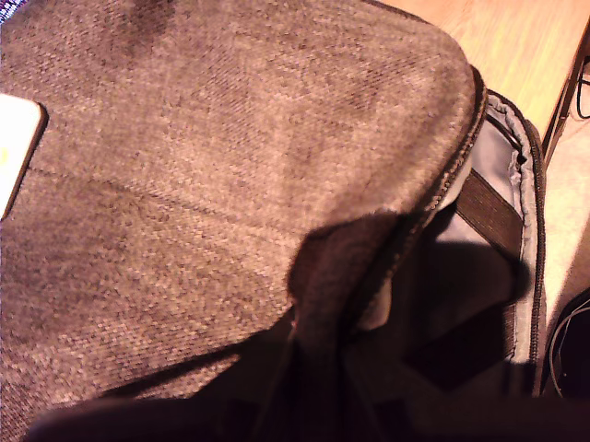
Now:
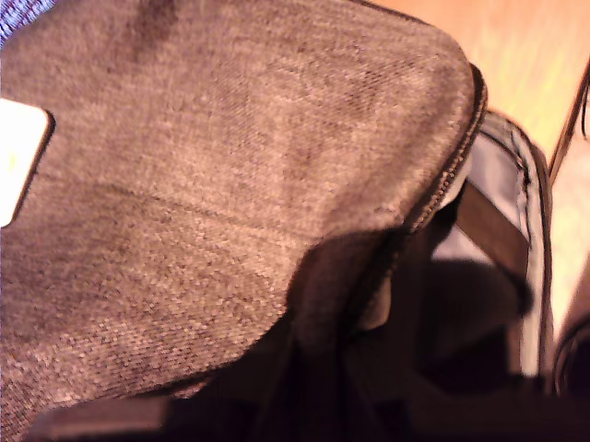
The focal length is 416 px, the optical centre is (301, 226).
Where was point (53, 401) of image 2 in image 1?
[51, 403]
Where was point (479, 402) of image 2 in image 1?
on the gripper
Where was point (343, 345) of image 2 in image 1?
on the gripper
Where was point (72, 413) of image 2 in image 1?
on the gripper
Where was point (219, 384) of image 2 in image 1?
on the gripper
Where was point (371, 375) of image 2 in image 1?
on the gripper
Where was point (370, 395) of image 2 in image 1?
on the gripper
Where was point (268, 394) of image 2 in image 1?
on the gripper
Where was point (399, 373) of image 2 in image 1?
on the gripper
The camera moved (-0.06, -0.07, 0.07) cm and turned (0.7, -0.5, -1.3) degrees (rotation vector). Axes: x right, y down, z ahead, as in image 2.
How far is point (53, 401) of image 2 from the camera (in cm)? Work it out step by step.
Match in image 1: (51, 403)
Lens distortion: small
Corrected for the turn = (51, 403) rotated by (-0.7, 0.5, 1.3) degrees = (51, 402)
Shift in x = 51 - 53 = -2 px, too small to triangulate
Estimated depth ≈ 14.6 cm
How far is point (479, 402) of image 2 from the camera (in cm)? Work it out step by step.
Match in image 1: it moves with the camera, so can't triangulate
Estimated depth ≈ 5.7 cm
